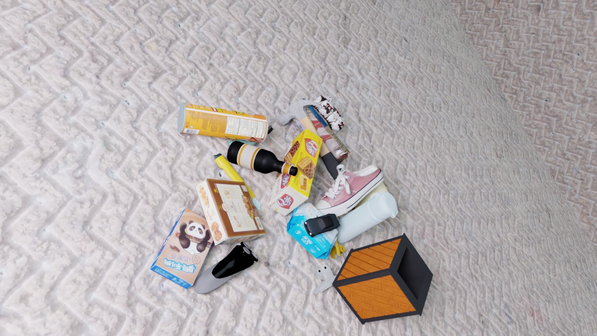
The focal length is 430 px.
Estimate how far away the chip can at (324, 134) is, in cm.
133.0
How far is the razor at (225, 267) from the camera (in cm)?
91.6
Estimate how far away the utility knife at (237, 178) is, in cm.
108.0
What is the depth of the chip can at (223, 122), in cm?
108.6
